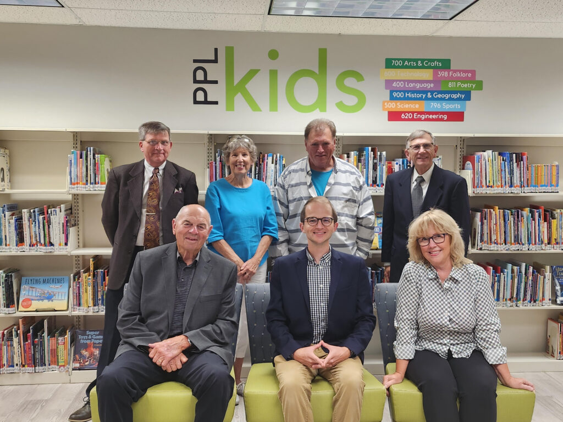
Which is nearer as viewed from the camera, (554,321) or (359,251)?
(359,251)

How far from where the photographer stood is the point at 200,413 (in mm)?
2014

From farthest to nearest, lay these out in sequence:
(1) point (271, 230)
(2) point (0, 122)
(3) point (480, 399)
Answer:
(2) point (0, 122), (1) point (271, 230), (3) point (480, 399)

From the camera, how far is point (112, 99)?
3.78 m

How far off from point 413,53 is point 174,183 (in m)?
2.49

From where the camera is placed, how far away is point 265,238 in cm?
304

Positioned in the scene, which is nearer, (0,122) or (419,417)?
(419,417)

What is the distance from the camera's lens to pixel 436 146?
3.04 m

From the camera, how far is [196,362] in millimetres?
2174

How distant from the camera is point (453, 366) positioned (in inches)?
85.1

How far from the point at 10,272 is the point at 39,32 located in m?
1.99

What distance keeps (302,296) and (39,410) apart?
218 centimetres

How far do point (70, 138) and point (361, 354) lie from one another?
296cm

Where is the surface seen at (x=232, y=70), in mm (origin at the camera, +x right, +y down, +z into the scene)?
(-419, -1209, 3830)

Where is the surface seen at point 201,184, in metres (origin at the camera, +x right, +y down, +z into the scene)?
(-0.70, -0.23, 3.90)

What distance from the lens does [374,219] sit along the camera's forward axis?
3.06 m

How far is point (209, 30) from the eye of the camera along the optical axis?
12.4ft

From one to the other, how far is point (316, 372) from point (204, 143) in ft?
7.46

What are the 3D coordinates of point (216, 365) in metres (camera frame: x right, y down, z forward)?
(-0.31, 0.74, 2.14)

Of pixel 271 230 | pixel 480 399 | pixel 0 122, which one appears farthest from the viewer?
pixel 0 122

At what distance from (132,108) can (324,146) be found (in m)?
1.85

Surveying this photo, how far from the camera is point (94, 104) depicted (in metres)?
3.77

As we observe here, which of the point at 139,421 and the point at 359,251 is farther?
the point at 359,251
